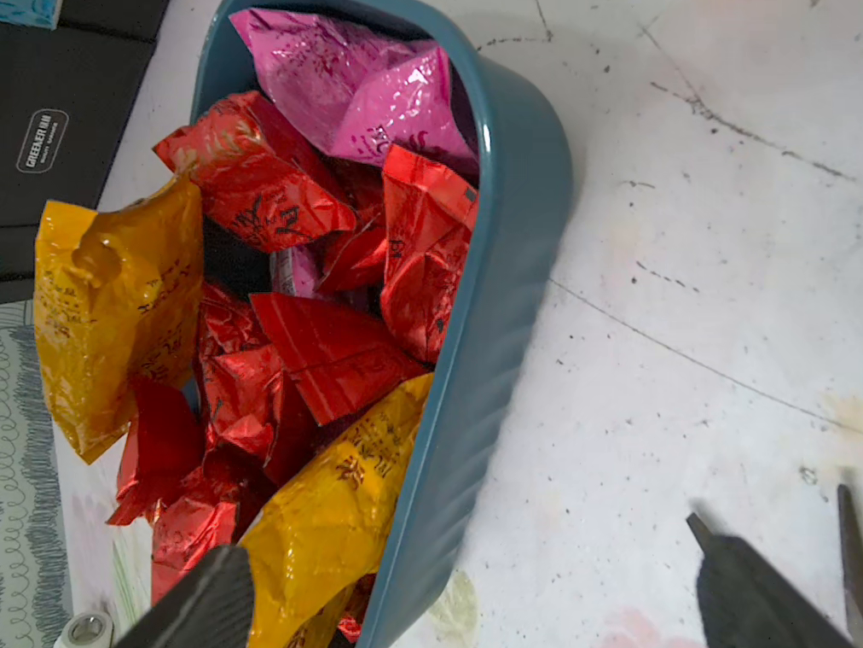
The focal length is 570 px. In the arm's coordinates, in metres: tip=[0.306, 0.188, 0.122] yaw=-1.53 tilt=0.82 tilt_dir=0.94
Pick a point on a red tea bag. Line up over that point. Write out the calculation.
Red tea bag: at (344, 357)
Spot straight below the gripper: (699, 425)
Error right in the image ≈ -0.099 m
Error up in the image ≈ 0.016 m
Image right, in the arm's axes = (cos(yaw), sin(yaw)) = (cos(-1.53), sin(-1.53)) = (0.041, -0.999)
Image up, in the arm's axes = (-sin(yaw), cos(yaw)) = (0.999, 0.041)
Move = error right · image right + error up · image up = -0.099 · (0.041, -0.999) + 0.016 · (0.999, 0.041) = (0.012, 0.100) m
Target = tip + move = (0.306, 0.188) + (0.012, 0.100) = (0.318, 0.288) m
Length of the move = √(0.012² + 0.100²) = 0.101 m
Lined up already (within 0.02 m)? 0.101 ≥ 0.02, so no
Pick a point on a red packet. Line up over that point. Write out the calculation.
Red packet: at (269, 189)
Spot straight below the gripper: (699, 425)
Error right in the image ≈ -0.135 m
Error up in the image ≈ 0.072 m
Image right, in the arm's axes = (cos(yaw), sin(yaw)) = (cos(-1.53), sin(-1.53)) = (0.041, -0.999)
Image up, in the arm's axes = (-sin(yaw), cos(yaw)) = (0.999, 0.041)
Move = error right · image right + error up · image up = -0.135 · (0.041, -0.999) + 0.072 · (0.999, 0.041) = (0.066, 0.138) m
Target = tip + move = (0.306, 0.188) + (0.066, 0.138) = (0.372, 0.326) m
Length of the move = √(0.066² + 0.138²) = 0.153 m
Lined up already (within 0.02 m)? 0.153 ≥ 0.02, so no
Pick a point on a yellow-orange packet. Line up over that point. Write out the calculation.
Yellow-orange packet: at (315, 542)
Spot straight below the gripper: (699, 425)
Error right in the image ≈ -0.089 m
Error up in the image ≈ -0.033 m
Image right, in the arm's axes = (cos(yaw), sin(yaw)) = (cos(-1.53), sin(-1.53)) = (0.041, -0.999)
Image up, in the arm's axes = (-sin(yaw), cos(yaw)) = (0.999, 0.041)
Move = error right · image right + error up · image up = -0.089 · (0.041, -0.999) + (-0.033) · (0.999, 0.041) = (-0.037, 0.088) m
Target = tip + move = (0.306, 0.188) + (-0.037, 0.088) = (0.269, 0.276) m
Length of the move = √((-0.037)² + 0.088²) = 0.095 m
Lined up already (within 0.02 m)? 0.095 ≥ 0.02, so no
